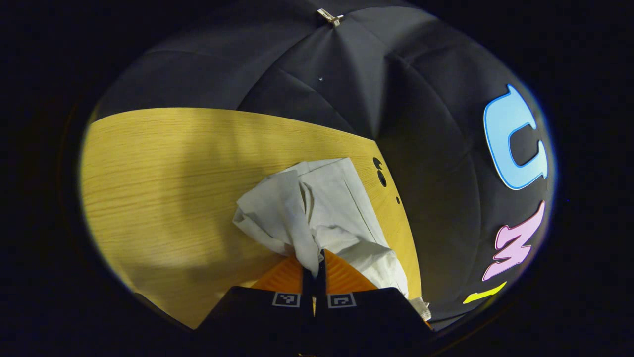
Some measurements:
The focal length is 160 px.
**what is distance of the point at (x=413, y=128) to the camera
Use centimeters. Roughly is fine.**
32

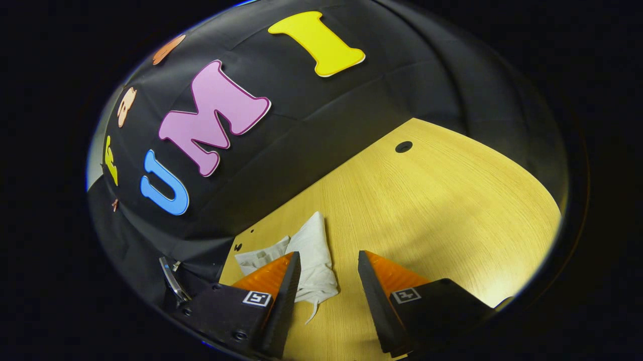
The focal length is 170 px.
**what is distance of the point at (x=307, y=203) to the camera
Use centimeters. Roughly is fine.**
57

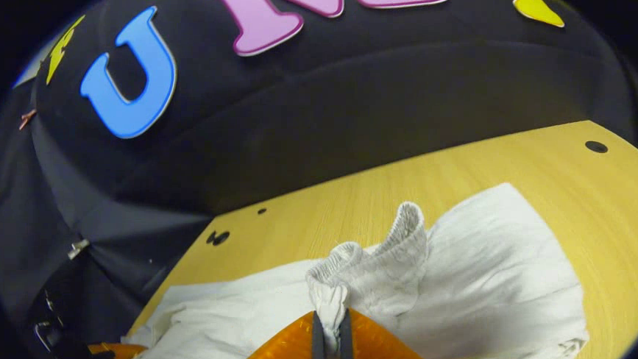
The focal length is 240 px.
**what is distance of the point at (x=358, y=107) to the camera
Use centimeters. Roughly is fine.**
43

